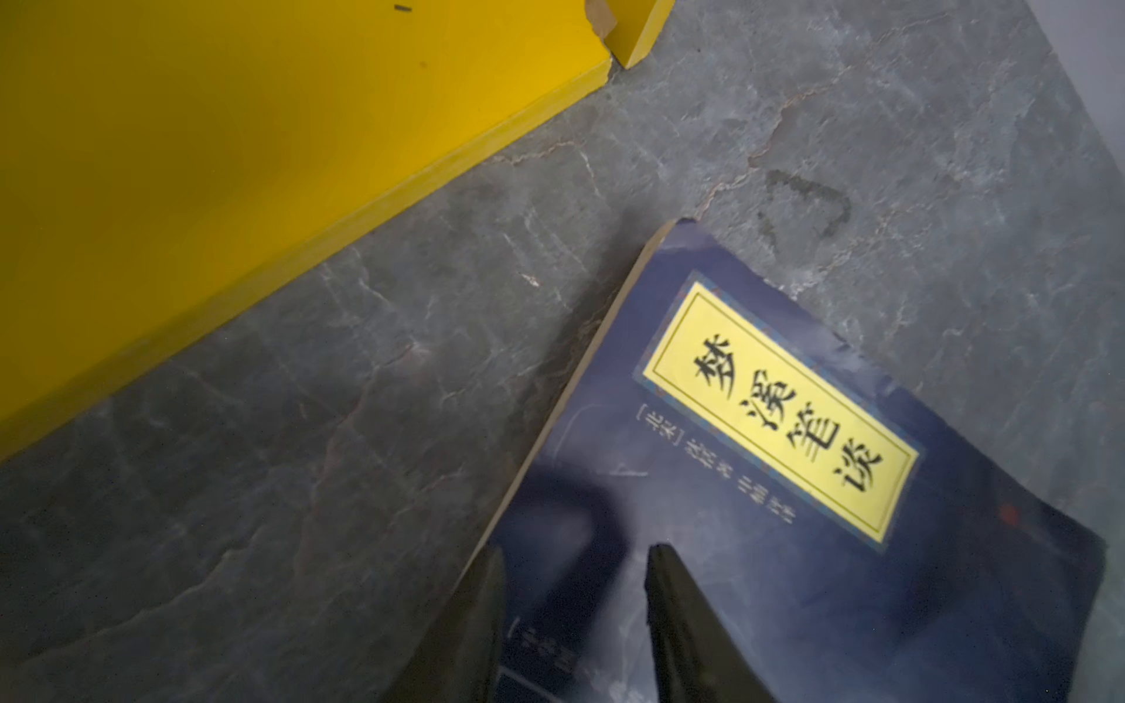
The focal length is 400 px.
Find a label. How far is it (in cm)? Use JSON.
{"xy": [716, 362], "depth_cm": 11.8}
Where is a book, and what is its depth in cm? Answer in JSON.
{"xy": [885, 569], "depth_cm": 12.6}
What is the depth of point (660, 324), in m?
0.12
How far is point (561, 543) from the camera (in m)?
0.10
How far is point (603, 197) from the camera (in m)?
0.14
